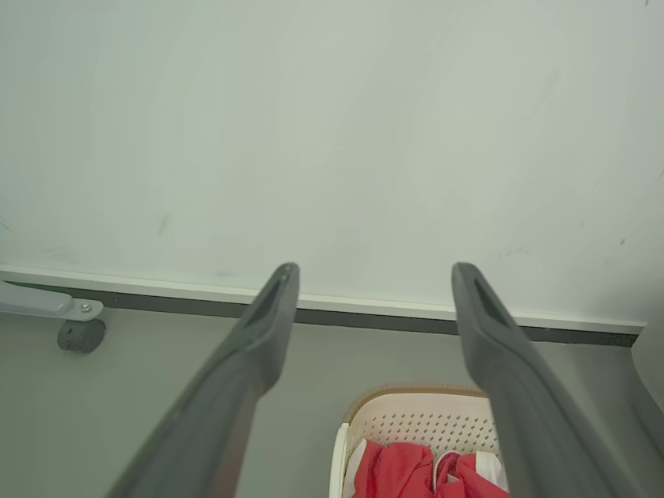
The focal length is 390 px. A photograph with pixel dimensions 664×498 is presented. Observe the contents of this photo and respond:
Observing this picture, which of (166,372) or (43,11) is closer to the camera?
(43,11)

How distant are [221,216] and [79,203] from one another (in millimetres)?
203

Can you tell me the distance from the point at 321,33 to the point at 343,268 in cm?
33.7

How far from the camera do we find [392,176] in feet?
1.812

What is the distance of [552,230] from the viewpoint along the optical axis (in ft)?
1.924

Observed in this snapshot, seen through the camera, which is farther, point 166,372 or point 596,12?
point 166,372

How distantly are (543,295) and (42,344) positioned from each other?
0.826 meters

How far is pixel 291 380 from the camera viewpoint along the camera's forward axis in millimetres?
606

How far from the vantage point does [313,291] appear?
668 millimetres

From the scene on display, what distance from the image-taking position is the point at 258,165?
553mm

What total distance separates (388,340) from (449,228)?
0.234 meters

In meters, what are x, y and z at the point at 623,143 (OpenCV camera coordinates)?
(0.414, -0.151, 0.509)

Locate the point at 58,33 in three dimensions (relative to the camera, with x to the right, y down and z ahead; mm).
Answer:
(-317, -251, 478)

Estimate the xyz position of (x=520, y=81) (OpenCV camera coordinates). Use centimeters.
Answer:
(24.1, -21.5, 47.6)

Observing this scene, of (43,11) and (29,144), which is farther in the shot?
(29,144)

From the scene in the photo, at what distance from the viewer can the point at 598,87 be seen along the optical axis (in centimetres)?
47.4

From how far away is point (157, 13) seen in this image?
0.462 metres

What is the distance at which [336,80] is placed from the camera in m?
0.490

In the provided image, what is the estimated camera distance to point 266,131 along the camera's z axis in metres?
0.528

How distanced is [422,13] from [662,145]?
0.396 metres

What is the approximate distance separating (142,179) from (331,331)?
0.381 m
